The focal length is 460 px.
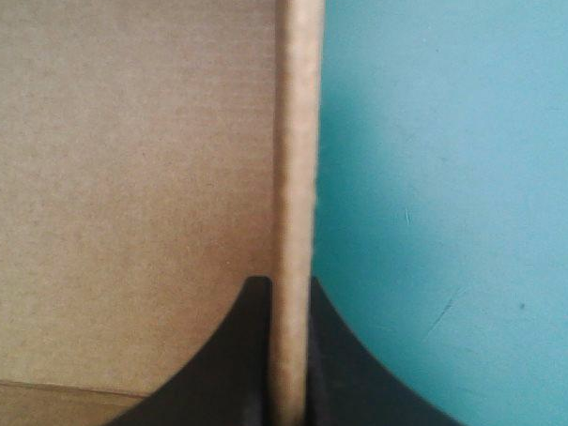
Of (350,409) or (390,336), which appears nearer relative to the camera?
(350,409)

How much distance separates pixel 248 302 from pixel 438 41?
0.217 m

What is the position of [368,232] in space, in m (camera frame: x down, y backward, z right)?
(0.011, -0.272, 0.049)

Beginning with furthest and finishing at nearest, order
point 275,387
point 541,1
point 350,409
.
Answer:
1. point 541,1
2. point 275,387
3. point 350,409

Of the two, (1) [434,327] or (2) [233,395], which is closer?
(2) [233,395]

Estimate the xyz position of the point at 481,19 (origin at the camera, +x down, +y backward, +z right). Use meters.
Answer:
(-0.107, -0.255, 0.109)

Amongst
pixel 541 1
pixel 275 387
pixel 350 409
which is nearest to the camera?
pixel 350 409

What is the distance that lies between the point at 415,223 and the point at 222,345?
201 millimetres

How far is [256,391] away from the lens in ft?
0.238

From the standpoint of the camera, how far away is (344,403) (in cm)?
6.9

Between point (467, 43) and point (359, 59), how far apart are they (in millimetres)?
59

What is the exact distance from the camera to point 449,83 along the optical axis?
260mm

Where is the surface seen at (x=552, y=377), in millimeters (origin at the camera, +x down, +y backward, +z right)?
(87, -256, 142)

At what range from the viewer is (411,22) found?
0.861ft

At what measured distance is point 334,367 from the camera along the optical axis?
8.0 cm

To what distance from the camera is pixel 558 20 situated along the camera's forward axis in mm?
248

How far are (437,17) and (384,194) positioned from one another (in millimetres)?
104

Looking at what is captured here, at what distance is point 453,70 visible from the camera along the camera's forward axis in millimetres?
259

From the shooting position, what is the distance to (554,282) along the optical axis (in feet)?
0.832

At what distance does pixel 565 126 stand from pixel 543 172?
0.027m

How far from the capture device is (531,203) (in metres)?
0.254

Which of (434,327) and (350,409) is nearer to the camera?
(350,409)

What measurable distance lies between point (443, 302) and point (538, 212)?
7.0 cm
